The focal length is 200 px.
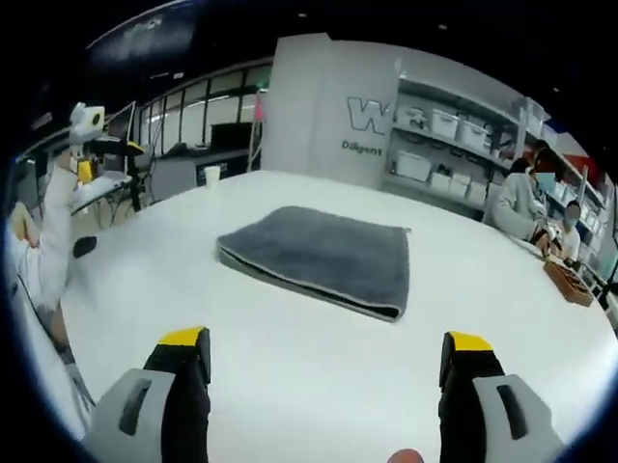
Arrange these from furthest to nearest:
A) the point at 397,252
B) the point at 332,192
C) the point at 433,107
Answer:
the point at 433,107
the point at 332,192
the point at 397,252

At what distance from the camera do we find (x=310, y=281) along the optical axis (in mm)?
318

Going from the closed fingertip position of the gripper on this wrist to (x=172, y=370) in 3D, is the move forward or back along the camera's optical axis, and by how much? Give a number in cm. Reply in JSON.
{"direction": "back", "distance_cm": 6.9}

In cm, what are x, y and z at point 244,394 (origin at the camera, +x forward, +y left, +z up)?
(15.8, 8.0, -16.1)

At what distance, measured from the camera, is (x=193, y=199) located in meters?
0.627

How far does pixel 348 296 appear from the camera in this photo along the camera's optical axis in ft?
0.980

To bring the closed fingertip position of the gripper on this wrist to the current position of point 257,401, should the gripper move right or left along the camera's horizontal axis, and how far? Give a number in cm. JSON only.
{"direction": "left", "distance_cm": 7.6}

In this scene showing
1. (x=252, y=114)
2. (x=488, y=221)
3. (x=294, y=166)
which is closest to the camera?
(x=488, y=221)

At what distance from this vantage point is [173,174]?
1889mm

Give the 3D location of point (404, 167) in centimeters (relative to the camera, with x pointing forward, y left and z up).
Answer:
(204.5, -93.1, 81.8)

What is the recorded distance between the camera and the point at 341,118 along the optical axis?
2.306 m

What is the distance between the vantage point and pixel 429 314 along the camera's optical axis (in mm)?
290

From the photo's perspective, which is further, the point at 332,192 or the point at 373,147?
the point at 373,147

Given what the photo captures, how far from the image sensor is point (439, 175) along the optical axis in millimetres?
1955

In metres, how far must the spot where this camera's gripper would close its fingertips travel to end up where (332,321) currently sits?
0.153

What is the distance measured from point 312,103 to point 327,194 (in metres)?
2.138

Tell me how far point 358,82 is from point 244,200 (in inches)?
96.49

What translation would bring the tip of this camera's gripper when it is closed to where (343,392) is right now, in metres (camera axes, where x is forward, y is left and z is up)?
(0.049, -0.013, -0.110)

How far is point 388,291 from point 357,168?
249.4cm

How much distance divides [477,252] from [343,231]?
1.550ft

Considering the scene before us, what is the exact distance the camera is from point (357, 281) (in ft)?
1.101

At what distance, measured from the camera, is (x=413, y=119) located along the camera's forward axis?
161.7cm

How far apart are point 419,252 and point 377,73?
2625 mm

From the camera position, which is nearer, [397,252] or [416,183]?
[397,252]

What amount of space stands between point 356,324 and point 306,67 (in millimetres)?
2959

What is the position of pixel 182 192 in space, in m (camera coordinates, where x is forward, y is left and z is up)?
(1.977, 1.657, 0.573)

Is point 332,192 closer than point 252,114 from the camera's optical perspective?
Yes
